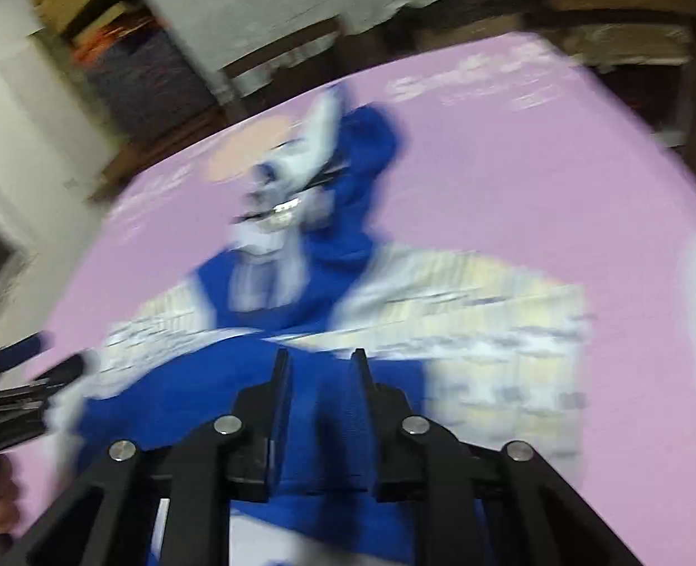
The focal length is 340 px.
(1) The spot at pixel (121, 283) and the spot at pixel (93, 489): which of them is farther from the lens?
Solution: the spot at pixel (121, 283)
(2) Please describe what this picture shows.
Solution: A black two-fingered gripper is positioned over blue and pale patterned cloth lying on a pink surface, with a blurred room in the background.
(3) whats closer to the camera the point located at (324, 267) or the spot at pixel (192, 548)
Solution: the spot at pixel (192, 548)
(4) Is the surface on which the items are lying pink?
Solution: Yes, it is pink.
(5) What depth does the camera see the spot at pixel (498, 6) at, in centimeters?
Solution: 74.7 cm
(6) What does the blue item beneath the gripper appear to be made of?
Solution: Fabric
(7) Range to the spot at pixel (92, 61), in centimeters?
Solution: 97.7 cm
